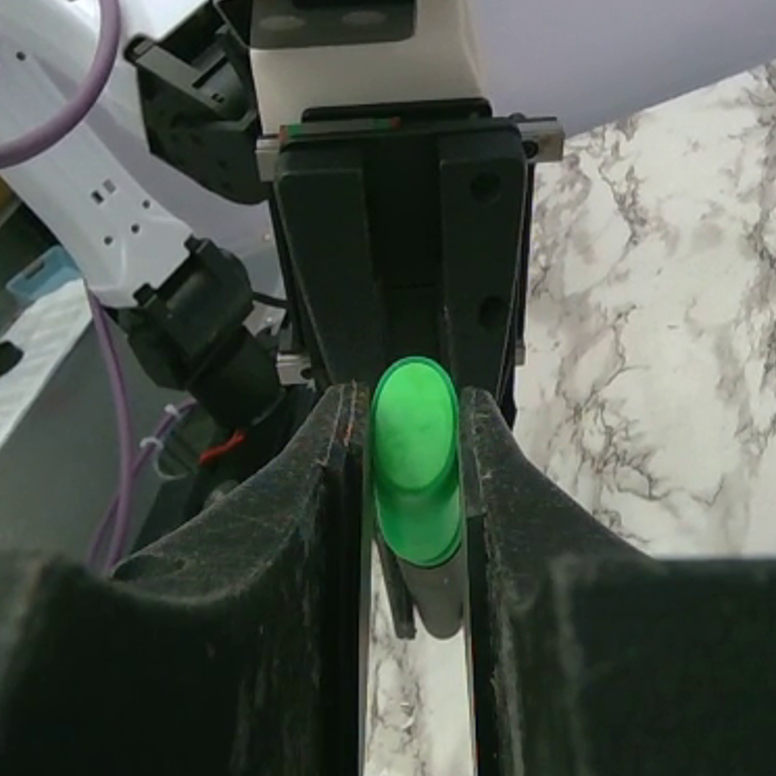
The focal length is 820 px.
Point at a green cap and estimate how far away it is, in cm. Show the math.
Position in the image: (416, 411)
Edge pixels: (412, 357), (417, 564)
Size in the image = √((417 − 412)² + (564 − 357)²) = 207 px
True size ≈ 3.5 cm
Depth = focal length × true size / size in the image = 820 × 3.5 / 207 = 13.9 cm
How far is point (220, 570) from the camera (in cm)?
6.8
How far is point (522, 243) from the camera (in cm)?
21.8
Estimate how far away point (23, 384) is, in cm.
88.2
